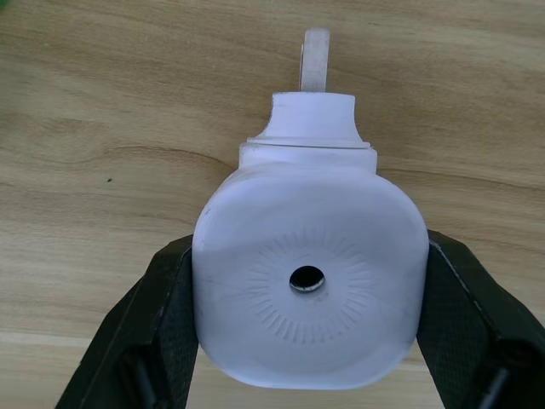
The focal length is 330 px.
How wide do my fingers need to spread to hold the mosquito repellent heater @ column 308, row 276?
The real width of the mosquito repellent heater @ column 308, row 276 is roughly 4.9 centimeters.
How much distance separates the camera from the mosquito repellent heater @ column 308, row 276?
Relative to the camera, the mosquito repellent heater @ column 308, row 276 sits at a depth of 8.3 centimeters.
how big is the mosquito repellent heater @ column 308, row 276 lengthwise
The object referred to as the mosquito repellent heater @ column 308, row 276 is roughly 9.4 centimeters long.
